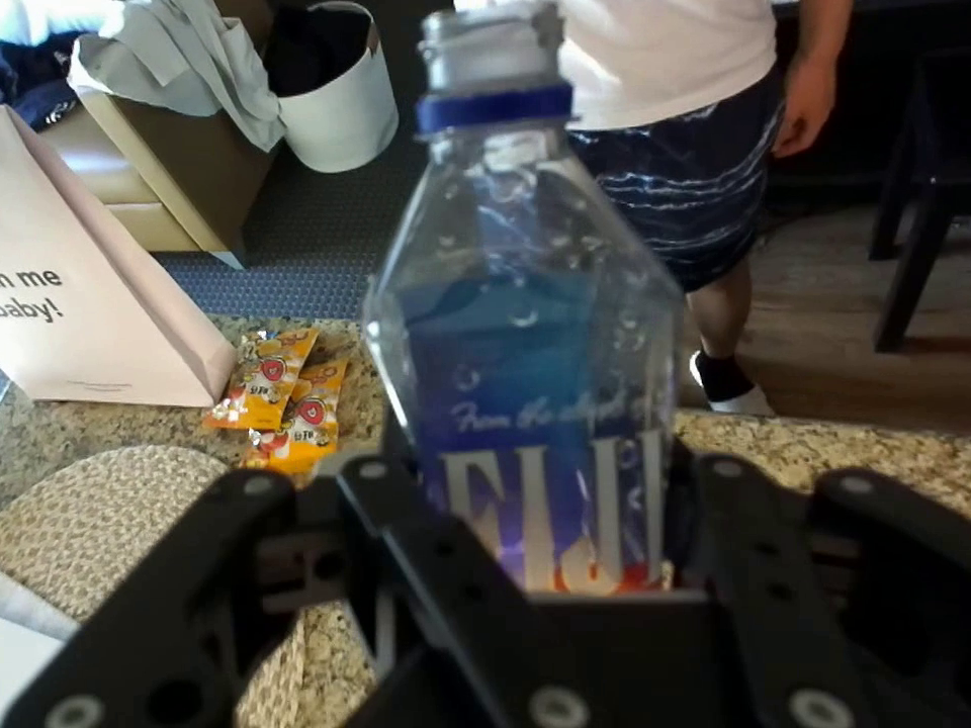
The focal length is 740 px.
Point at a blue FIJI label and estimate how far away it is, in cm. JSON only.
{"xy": [540, 461], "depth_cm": 13.0}
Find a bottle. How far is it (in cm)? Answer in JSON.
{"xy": [522, 306], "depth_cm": 12.6}
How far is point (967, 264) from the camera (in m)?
1.563
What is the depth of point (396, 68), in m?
2.489
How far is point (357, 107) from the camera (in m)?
2.126
